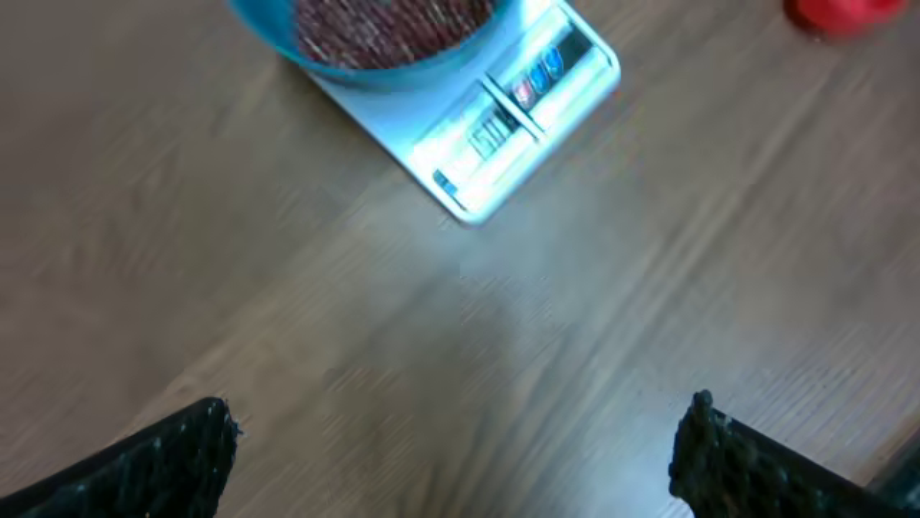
From the hand camera's perspective, the scale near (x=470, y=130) is offset from the gripper centerline by fourteen millimetres up.
The lateral offset of the scale from the gripper fingertips is five millimetres right.
The photo places the scale at a depth of three hundred eight millimetres.
